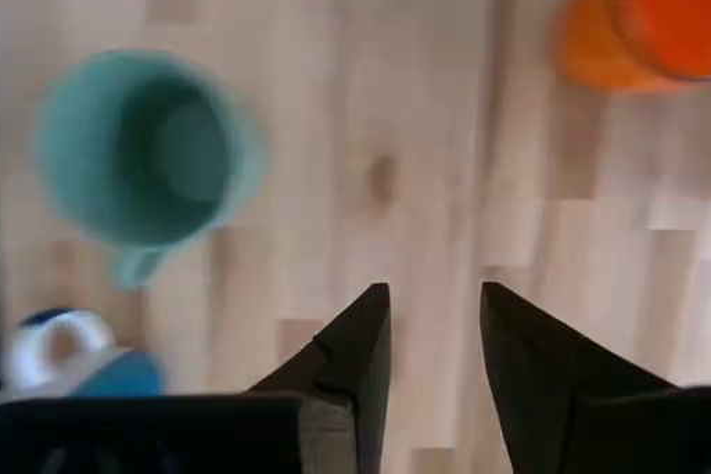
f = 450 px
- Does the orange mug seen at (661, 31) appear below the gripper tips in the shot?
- No.
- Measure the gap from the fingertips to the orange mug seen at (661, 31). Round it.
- Distance is 17 cm.
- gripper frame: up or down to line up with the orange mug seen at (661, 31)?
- It's up.
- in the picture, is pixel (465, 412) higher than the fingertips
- No.
